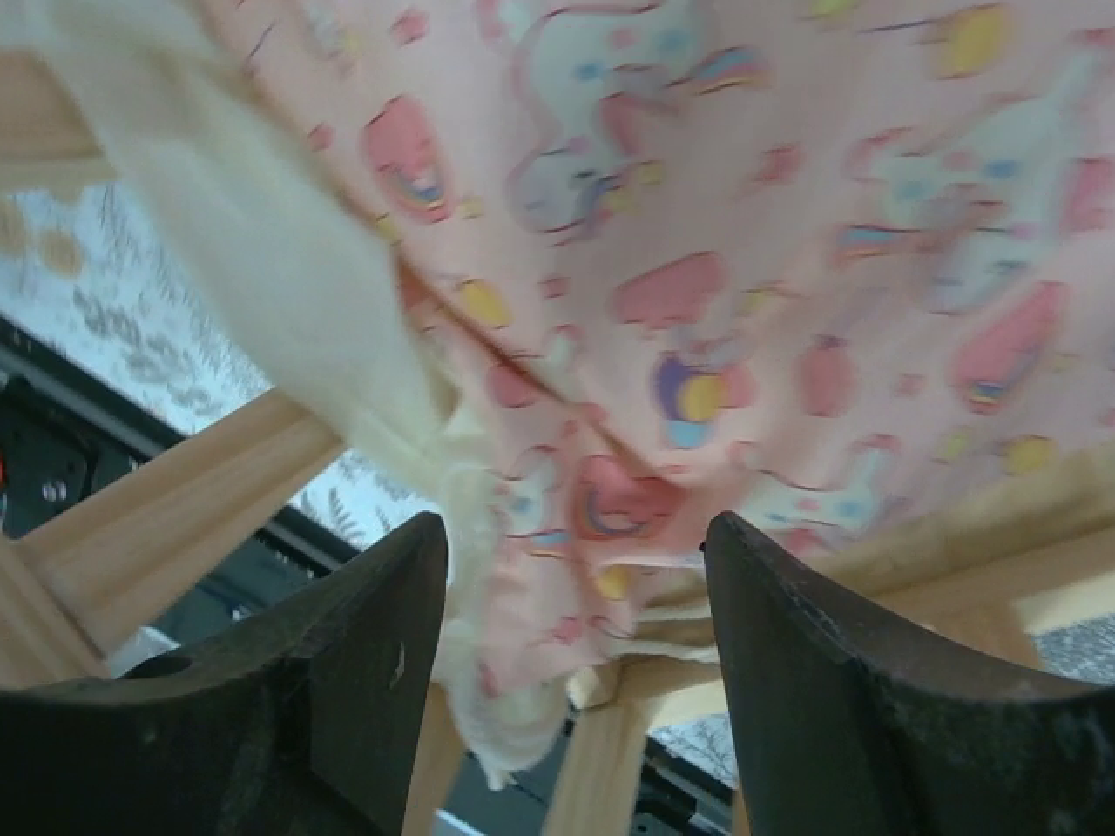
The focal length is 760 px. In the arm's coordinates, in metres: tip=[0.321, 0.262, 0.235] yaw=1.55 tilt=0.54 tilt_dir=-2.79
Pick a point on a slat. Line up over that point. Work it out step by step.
Slat: pixel (122, 552)
Spot straight below the gripper: (624, 414)
Gap right in the image: about -0.083 m
Gap up in the image: about -0.003 m
Image right, in the arm's axes = (cos(yaw), sin(yaw)) = (cos(1.55), sin(1.55)) = (0.021, 1.000)
Image up, in the arm's axes = (-sin(yaw), cos(yaw)) = (-1.000, 0.021)
Move = gap right * image right + gap up * image up = -0.083 * (0.021, 1.000) + (-0.003) * (-1.000, 0.021) = (0.001, -0.083) m
Target = tip + move = (0.321, 0.262) + (0.001, -0.083) = (0.322, 0.179) m
Length of the move = sqrt(0.001^2 + (-0.083)^2) = 0.083 m
Lined up before moving (within 0.02 m)? 0.083 >= 0.02, so no
